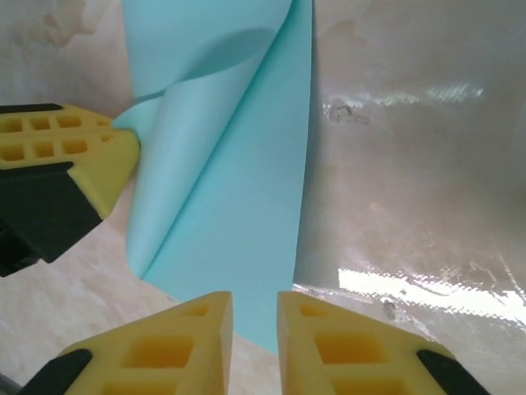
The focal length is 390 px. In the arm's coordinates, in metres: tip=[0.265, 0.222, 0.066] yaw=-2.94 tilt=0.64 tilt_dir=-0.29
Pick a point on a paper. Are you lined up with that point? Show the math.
Paper: pixel (235, 170)
Going straight down, the gripper lands at: (342, 237)
Gap right in the image ≈ -0.048 m
Gap up in the image ≈ 0.021 m
Image right, in the arm's axes = (cos(yaw), sin(yaw)) = (cos(-2.94), sin(-2.94)) = (-0.980, -0.200)
Image up, in the arm's axes = (-sin(yaw), cos(yaw)) = (0.200, -0.980)
Move = gap right × image right + gap up × image up = -0.048 × (-0.980, -0.200) + 0.021 × (0.200, -0.980) = (0.051, -0.011) m
Goal = tip + move = (0.265, 0.222) + (0.051, -0.011) = (0.316, 0.211) m
Length of the move = √(0.051² + (-0.011)²) = 0.052 m
Lined up (within 0.02 m)? 0.052 ≥ 0.02, so no
